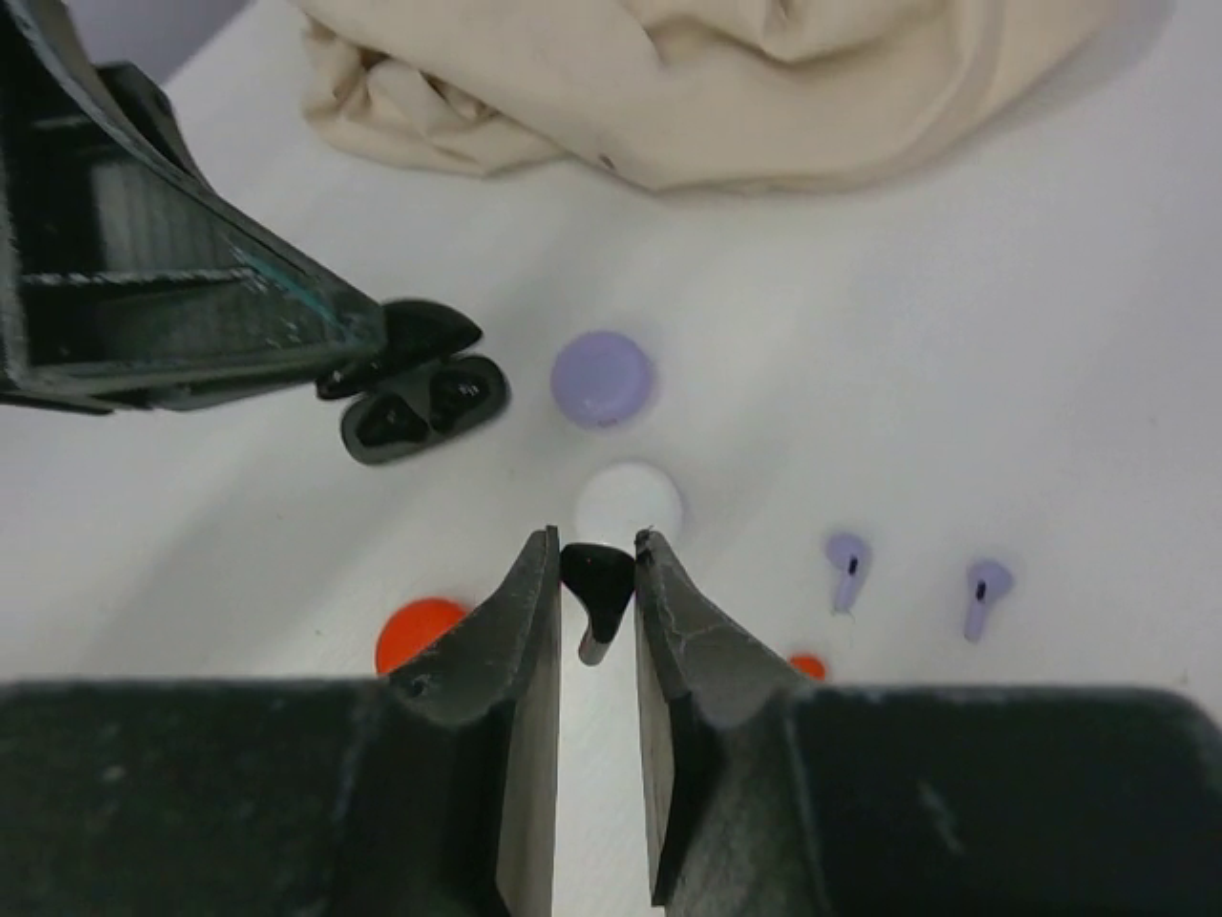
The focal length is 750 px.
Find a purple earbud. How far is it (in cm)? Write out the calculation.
Position in the image: (846, 553)
Edges: (847, 533), (847, 610)
Size in pixels = 610 - 533 = 77 px
Real size ≈ 3.2 cm
Depth = focal length * real size / size in pixels = 750 * 3.2 / 77 = 31.2 cm
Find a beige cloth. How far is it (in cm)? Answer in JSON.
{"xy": [799, 94], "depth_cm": 38.2}
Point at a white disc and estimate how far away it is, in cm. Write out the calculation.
Position in the image: (631, 497)
Edges: (577, 507), (682, 507)
Size in pixels = 682 - 577 = 105 px
Real size ≈ 4.7 cm
Depth = focal length * real size / size in pixels = 750 * 4.7 / 105 = 33.6 cm
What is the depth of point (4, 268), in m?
0.161
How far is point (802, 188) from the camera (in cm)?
38.5
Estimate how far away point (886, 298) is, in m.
0.361
